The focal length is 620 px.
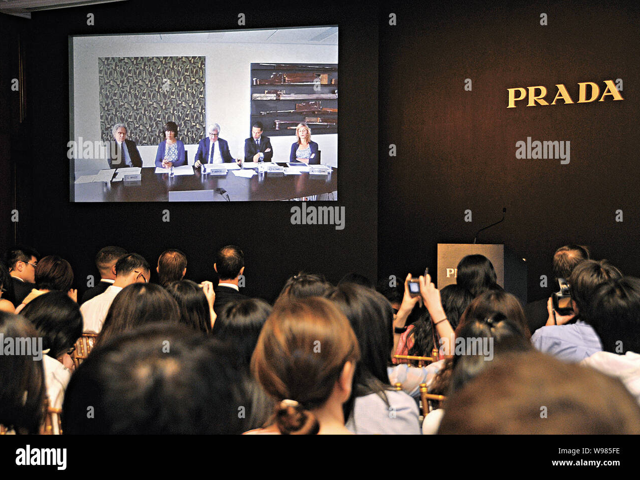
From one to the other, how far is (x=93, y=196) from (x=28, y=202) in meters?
0.88

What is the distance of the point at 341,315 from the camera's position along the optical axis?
4.82 feet

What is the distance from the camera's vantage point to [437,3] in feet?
22.0

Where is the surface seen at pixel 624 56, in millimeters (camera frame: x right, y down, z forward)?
(3062, -1851, 6222)

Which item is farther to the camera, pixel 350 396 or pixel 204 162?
pixel 204 162

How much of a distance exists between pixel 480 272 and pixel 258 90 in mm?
3997

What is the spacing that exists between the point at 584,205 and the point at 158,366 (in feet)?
20.9

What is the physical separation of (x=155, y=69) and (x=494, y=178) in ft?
12.7

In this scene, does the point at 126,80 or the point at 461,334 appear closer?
the point at 461,334

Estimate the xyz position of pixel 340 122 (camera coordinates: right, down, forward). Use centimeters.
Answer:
(21, -125, 652)

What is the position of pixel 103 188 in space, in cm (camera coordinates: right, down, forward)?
(-240, -58, 683)

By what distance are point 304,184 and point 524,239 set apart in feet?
7.89

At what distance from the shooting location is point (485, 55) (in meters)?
6.64

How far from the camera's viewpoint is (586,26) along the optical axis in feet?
20.7

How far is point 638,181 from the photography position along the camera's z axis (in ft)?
20.4

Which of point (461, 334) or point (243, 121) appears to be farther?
point (243, 121)

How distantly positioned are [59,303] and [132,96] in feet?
16.2

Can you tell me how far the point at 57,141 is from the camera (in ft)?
22.8

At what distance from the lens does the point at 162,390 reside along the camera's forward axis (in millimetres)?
721

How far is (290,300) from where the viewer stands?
60.9 inches

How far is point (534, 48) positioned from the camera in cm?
650
